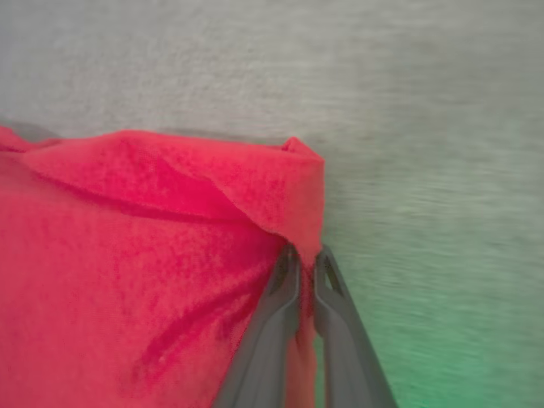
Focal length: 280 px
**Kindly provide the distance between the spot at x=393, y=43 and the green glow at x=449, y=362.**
132mm

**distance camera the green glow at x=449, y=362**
94mm

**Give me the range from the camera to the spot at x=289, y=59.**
128mm

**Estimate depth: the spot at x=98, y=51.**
159mm

